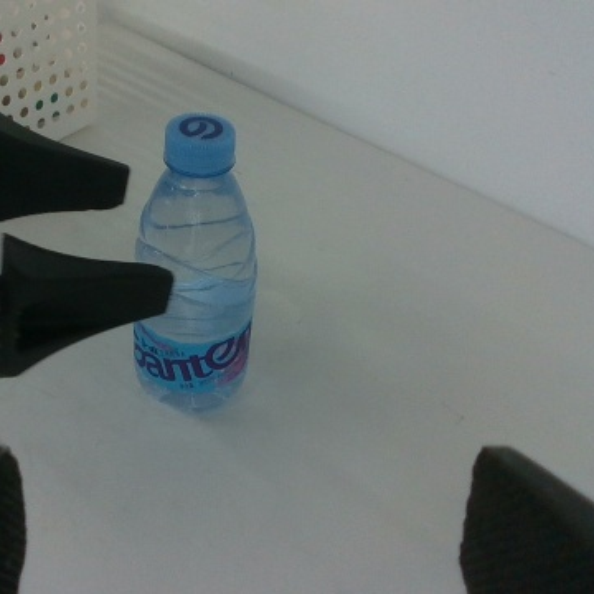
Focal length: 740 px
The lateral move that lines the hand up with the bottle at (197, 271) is 0.012 meters left.
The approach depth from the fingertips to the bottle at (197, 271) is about 0.225 meters.
